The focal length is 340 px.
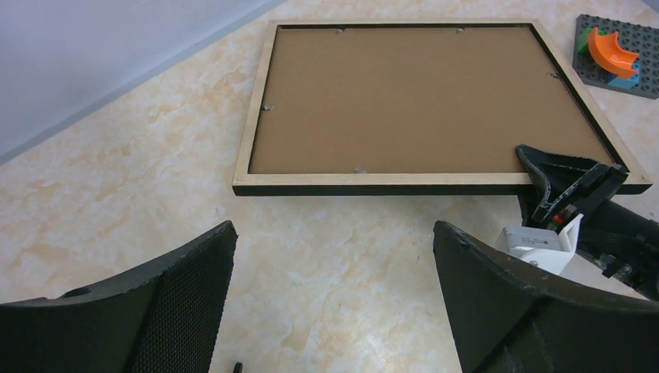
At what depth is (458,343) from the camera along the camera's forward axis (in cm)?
12.0

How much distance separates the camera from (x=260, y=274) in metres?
0.451

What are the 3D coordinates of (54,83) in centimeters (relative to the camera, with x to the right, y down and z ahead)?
(-40.2, -14.7, 47.4)

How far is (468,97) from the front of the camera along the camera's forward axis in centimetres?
43.3

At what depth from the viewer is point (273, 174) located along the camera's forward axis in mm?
363

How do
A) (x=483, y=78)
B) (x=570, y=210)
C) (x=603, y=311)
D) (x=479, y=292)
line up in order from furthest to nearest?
1. (x=483, y=78)
2. (x=570, y=210)
3. (x=479, y=292)
4. (x=603, y=311)

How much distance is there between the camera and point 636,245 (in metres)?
0.270

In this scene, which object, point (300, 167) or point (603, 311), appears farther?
point (300, 167)

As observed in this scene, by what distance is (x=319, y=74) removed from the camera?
47.3 centimetres

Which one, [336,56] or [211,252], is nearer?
[211,252]

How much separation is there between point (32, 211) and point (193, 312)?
1.797ft

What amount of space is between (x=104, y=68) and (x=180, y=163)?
7.38 inches

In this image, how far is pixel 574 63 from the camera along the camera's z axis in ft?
1.739

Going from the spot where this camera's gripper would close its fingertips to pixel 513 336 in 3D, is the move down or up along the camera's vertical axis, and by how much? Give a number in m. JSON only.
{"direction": "down", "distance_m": 0.018}

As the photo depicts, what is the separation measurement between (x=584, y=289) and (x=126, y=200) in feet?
1.783

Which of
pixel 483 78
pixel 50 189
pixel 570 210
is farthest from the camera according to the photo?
pixel 50 189

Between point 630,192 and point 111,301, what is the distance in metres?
0.463

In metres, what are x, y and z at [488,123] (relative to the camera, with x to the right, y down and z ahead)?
(0.186, -0.076, 0.406)

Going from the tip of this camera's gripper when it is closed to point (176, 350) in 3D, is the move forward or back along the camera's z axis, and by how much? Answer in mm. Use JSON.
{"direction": "back", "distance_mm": 58}

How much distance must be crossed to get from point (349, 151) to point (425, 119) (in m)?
0.107

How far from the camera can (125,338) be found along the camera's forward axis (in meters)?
0.069

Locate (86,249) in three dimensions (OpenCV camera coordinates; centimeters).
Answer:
(-34.7, 8.9, 46.4)

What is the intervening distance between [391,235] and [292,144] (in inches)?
7.28

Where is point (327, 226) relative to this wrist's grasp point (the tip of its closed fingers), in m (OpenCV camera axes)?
(-0.010, 0.036, 0.319)

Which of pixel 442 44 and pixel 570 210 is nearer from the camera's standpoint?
pixel 570 210

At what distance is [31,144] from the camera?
512 mm

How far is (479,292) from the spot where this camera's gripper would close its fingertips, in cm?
6.5
